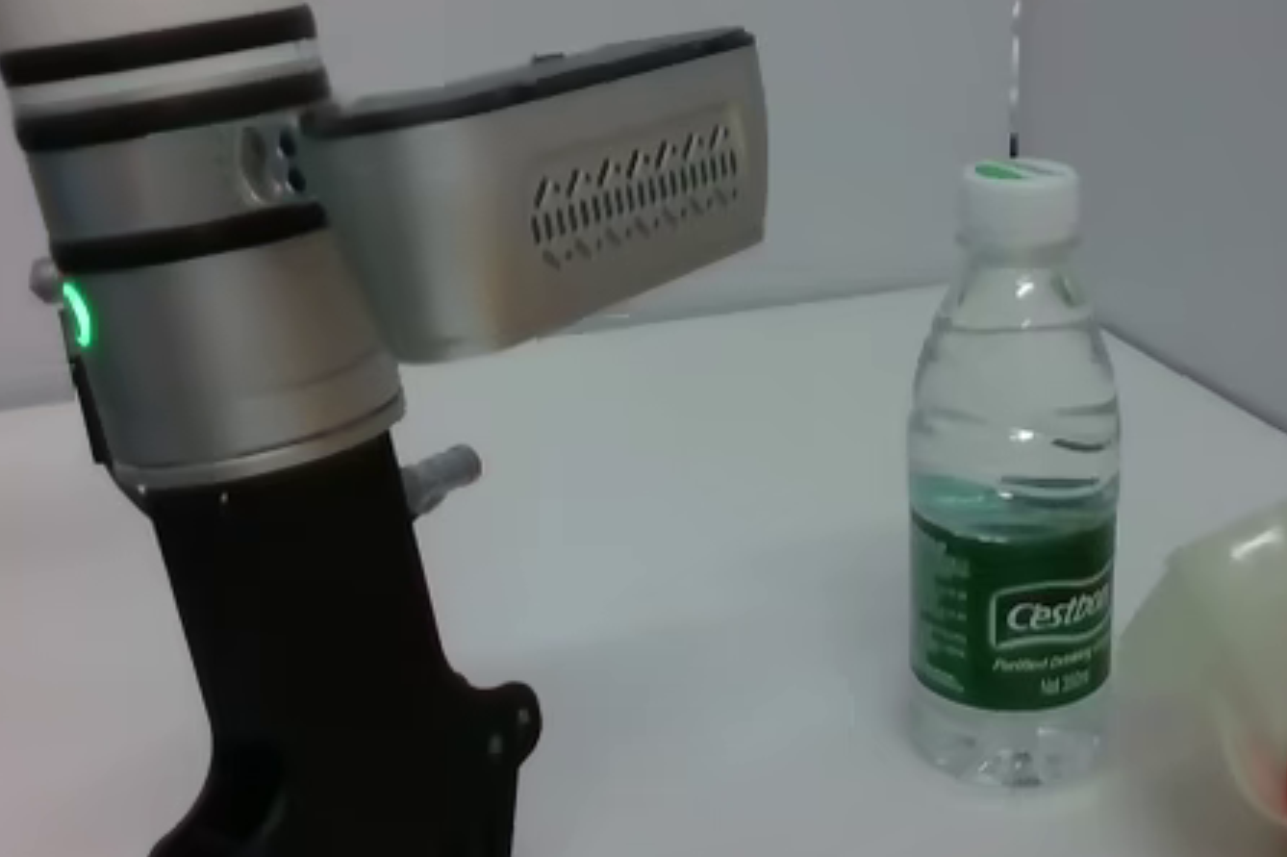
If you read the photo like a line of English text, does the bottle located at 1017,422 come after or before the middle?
after
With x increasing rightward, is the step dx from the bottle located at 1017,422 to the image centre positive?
no
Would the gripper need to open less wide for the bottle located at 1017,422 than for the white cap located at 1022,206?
no
